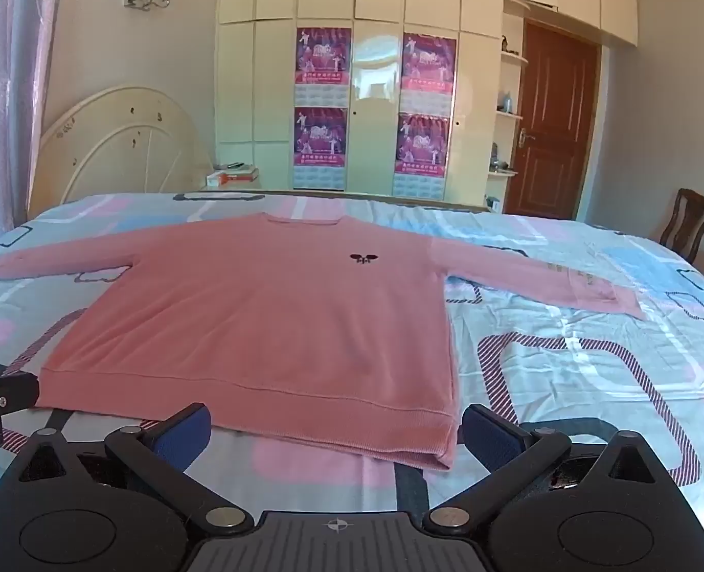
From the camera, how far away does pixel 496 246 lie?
706 millimetres

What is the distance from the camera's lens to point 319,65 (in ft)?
7.87

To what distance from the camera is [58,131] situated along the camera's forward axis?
97.3 cm

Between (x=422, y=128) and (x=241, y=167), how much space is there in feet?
4.43

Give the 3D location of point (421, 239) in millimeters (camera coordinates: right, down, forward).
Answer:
(127, -86, 695)

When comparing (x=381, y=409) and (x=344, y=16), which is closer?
(x=381, y=409)

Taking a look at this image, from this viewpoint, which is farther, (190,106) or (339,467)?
(190,106)

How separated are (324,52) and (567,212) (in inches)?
104.89

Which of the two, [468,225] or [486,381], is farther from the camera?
[468,225]

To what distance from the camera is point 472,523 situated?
53 millimetres

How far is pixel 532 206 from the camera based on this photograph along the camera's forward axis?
10.784 ft

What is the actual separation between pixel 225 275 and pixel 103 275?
0.22m

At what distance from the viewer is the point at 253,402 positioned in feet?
1.03

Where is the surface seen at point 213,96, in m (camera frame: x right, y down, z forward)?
(-0.999, -1.422, 2.447)

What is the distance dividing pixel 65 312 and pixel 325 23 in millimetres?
2640

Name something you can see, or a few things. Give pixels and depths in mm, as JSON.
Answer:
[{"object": "pink long-sleeved sweater", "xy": [266, 329], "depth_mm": 414}, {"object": "patterned sheet", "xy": [593, 370], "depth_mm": 378}]

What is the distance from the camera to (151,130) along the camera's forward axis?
1624 mm

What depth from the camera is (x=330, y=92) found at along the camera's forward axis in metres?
2.49
